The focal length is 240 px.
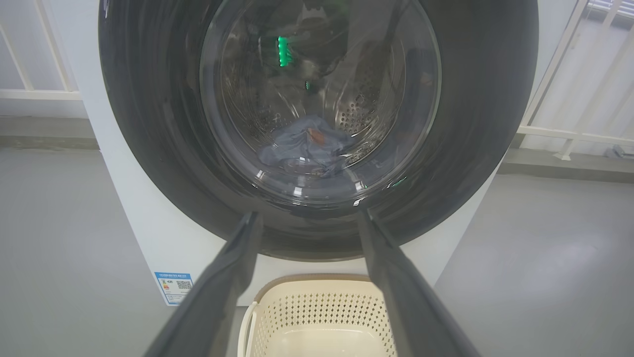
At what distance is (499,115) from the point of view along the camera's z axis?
0.288 meters

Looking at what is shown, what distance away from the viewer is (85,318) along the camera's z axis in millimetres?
494

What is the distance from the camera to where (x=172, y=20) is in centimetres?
24.1

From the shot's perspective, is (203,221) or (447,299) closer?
(203,221)

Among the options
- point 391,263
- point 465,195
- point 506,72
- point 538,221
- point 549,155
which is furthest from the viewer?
point 549,155

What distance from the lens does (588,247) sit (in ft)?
2.790

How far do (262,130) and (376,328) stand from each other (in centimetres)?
47.5

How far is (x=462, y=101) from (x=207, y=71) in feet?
1.048

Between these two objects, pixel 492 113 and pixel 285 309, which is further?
pixel 285 309

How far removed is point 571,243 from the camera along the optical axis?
87.0cm

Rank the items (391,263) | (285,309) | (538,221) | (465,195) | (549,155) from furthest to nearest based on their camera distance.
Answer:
(549,155) → (538,221) → (285,309) → (465,195) → (391,263)

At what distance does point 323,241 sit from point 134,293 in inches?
19.73

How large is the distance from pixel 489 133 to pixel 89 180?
124.9 centimetres

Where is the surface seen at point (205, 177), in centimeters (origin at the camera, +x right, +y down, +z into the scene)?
(-15.7, -1.7, 32.9)

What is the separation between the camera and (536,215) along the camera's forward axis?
1.008 m

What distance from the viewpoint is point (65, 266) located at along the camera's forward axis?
593 mm

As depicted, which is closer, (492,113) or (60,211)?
(492,113)

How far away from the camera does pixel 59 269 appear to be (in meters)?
0.582

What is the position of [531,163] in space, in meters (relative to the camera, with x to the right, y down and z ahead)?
(1.213, -0.156, 1.344)

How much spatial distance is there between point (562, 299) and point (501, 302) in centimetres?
19.9

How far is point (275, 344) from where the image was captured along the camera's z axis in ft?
1.619

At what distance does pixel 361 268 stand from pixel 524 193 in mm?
1158

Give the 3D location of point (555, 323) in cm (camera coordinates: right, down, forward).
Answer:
(60.6, 34.0, 58.5)
